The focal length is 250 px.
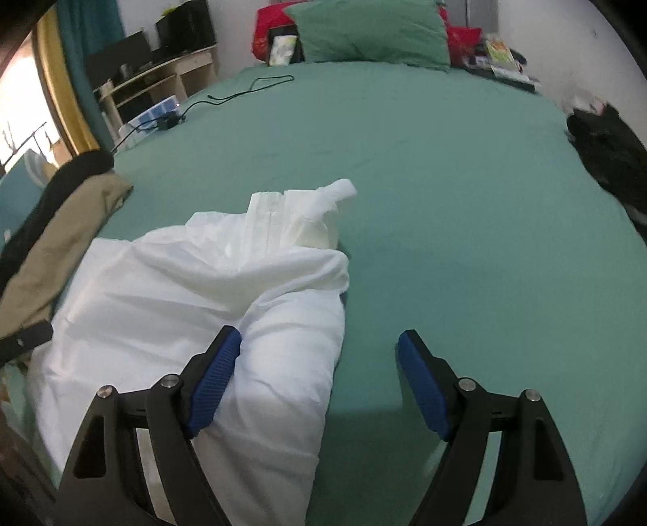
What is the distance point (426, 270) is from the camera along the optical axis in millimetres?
147

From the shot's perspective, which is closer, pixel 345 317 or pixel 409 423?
pixel 409 423

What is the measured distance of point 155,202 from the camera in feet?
0.791

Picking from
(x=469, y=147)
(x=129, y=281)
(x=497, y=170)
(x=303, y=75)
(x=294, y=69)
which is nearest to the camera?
(x=129, y=281)

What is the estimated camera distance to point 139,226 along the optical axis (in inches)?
8.50

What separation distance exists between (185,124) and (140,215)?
36.0 cm

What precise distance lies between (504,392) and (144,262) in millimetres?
219

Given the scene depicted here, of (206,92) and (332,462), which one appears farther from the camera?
(206,92)

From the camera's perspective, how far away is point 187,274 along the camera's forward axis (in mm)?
121

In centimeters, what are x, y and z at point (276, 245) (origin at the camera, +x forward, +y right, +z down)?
(13.0, -2.4, -1.2)

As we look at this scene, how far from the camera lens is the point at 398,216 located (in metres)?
0.177

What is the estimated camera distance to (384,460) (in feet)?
0.285

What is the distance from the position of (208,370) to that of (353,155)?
232mm

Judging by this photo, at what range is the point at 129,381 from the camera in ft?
0.314

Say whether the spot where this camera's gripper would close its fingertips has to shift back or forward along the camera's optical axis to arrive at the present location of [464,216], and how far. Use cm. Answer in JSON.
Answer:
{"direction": "forward", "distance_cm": 4.2}

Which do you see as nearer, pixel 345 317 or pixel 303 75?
pixel 345 317

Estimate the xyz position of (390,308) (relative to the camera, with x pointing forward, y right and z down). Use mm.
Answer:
(135, 38, 23)

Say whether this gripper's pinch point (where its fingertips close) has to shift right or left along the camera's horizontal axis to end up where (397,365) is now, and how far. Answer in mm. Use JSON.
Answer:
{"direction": "right", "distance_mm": 37}

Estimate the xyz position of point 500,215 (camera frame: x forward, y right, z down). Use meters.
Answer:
(0.168, 0.150, -0.044)

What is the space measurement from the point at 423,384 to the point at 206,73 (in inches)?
79.64

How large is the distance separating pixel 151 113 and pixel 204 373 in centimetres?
69.4

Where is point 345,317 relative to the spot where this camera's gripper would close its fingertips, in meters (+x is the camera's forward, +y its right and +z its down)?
(0.006, 0.012, -0.009)

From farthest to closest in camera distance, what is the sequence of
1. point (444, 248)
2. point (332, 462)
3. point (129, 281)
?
1. point (444, 248)
2. point (129, 281)
3. point (332, 462)

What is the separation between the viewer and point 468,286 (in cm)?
13.5

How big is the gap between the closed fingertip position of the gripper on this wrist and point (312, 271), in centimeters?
3.6

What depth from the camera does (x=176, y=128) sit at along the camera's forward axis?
0.438 m

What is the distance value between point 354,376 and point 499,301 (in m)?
0.101
